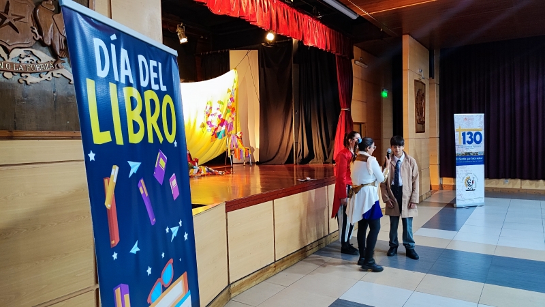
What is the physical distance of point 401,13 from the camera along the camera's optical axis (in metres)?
5.54

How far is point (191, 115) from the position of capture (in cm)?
700

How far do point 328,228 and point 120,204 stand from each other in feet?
11.6

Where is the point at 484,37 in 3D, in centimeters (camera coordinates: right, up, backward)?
(412, 225, -730)

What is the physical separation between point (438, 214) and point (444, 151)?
10.0ft

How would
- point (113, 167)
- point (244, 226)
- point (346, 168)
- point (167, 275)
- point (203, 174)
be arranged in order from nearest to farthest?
point (113, 167)
point (167, 275)
point (244, 226)
point (346, 168)
point (203, 174)

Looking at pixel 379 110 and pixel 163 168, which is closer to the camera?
pixel 163 168

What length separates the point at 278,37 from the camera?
776 cm

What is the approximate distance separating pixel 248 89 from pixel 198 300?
6.77m

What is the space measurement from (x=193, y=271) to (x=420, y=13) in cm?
532

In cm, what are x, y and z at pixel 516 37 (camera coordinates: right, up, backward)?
(486, 230, -747)

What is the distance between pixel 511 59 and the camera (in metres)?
7.71

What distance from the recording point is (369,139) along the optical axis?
3.38m

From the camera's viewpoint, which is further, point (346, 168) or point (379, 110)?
point (379, 110)

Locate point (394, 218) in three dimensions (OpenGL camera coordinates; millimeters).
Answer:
(1257, -669, -3854)

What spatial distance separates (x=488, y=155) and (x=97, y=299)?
8282mm

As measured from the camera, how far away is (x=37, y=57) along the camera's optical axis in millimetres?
1599

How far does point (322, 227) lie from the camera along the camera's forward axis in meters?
4.35

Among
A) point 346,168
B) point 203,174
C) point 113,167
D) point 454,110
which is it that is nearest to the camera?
point 113,167

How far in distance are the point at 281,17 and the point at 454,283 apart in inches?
146

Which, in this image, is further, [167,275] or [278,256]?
[278,256]

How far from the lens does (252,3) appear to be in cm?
447

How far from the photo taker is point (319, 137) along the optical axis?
8.08 metres
